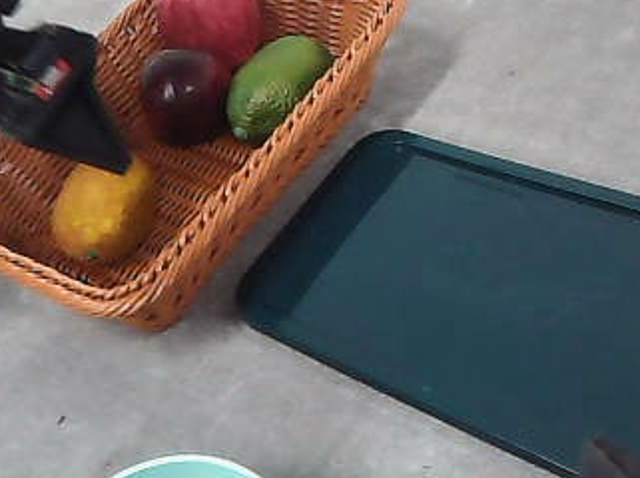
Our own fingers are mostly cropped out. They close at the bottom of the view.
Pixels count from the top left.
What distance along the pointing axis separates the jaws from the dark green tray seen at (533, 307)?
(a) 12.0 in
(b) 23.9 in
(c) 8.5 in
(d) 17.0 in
(a)
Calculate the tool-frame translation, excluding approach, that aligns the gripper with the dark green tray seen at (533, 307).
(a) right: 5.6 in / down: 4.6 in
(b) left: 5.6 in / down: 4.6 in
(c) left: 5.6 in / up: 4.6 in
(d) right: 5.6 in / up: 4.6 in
(a)
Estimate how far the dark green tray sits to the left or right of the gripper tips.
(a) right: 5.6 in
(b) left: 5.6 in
(a)
